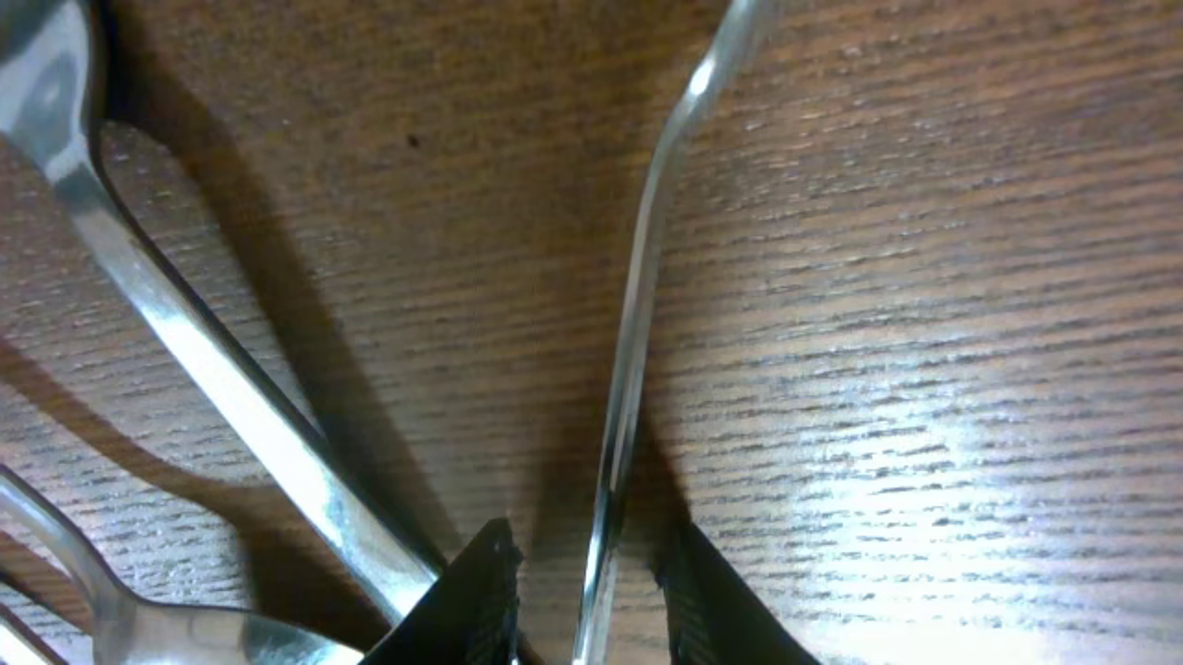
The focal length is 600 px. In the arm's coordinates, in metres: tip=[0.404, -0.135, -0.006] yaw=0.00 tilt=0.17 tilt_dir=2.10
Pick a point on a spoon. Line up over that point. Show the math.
Spoon: pixel (150, 630)
Where the gripper would land: (586, 537)
Error right in the image ≈ -0.078 m
Error up in the image ≈ -0.022 m
Image right, in the arm's axes = (cos(yaw), sin(yaw)) = (cos(0.00), sin(0.00)) = (1.000, 0.000)
Image up, in the arm's axes = (-sin(yaw), cos(yaw)) = (0.000, 1.000)
Move = error right × image right + error up × image up = -0.078 × (1.000, 0.000) + (-0.022) × (0.000, 1.000) = (-0.078, -0.022) m
New position = tip + move = (0.404, -0.135) + (-0.078, -0.022) = (0.326, -0.157) m
Distance to move = √((-0.078)² + (-0.022)²) = 0.081 m
Lined up before moving (within 0.02 m)? 0.081 ≥ 0.02, so no
